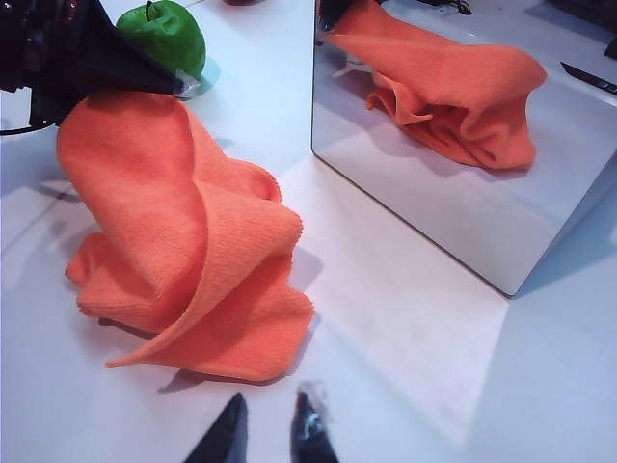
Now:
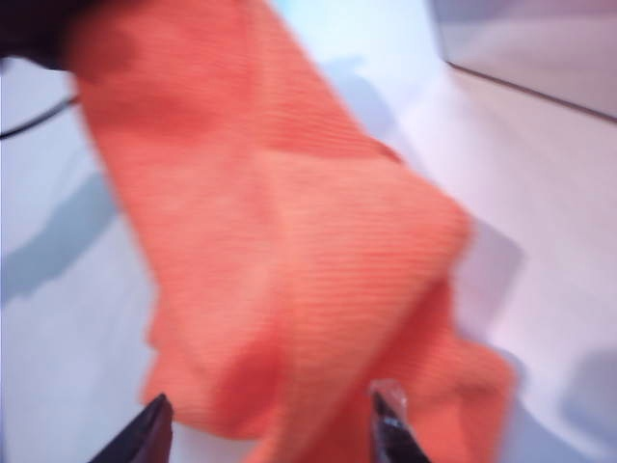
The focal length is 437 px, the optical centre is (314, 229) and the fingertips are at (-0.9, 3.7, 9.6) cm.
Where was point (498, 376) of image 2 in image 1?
[308, 306]
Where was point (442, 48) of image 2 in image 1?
[312, 143]
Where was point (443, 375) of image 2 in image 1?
[272, 303]
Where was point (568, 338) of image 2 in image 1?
[345, 306]
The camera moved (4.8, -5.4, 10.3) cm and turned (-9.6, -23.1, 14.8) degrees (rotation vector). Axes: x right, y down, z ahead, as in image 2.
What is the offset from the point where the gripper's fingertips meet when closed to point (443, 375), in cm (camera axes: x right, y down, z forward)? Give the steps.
In image 1: (272, 303)
Lens distortion: small
With the camera's turn undone = (272, 303) rotated by (9.6, 23.1, -14.8) degrees = (462, 216)
Shift in y = 216 - 375 = -159 px
Pixels from centre = 216 - 229 = -13 px
Depth = (focal length * move down - pixels from centre * move ahead) / shift = (437 * (-5.4) - (-13) * 10.3) / (-159) = (-2359.8 - (-133.9)) / (-159) = -2225.9 / (-159) = 14.0 cm
Right of the camera = (x - centre x) * depth / focal length = (443 - 314) * 14.0 / 437 = 4.1 cm
Down from the camera = (y - centre y) * depth / focal length = (375 - 229) * 14.0 / 437 = 4.7 cm
From the fingertips = (right, down, depth) - fingertips = (4.1, 4.7, 14.0) - (-0.9, 3.7, 9.6) = (5.0, 1.0, 4.4) cm
Is that point where the fingertips would close? no
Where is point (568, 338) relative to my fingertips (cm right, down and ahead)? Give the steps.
In image 1: (345, 306)
Lens distortion: small
With the camera's turn undone = (345, 306) rotated by (9.6, 23.1, -14.8) degrees = (547, 200)
Shift in y = 200 - 338 = -138 px
Pixels from centre = 200 - 229 = -29 px
Depth = (focal length * move down - pixels from centre * move ahead) / shift = (437 * (-5.4) - (-29) * 10.3) / (-138) = (-2359.8 - (-298.7)) / (-138) = -2061.1 / (-138) = 14.9 cm
Right of the camera = (x - centre x) * depth / focal length = (568 - 314) * 14.9 / 437 = 8.7 cm
Down from the camera = (y - centre y) * depth / focal length = (338 - 229) * 14.9 / 437 = 3.7 cm
From the fingertips = (right, down, depth) - fingertips = (8.7, 3.7, 14.9) - (-0.9, 3.7, 9.6) = (9.6, 0.0, 5.3) cm
Is that point where the fingertips would close? no
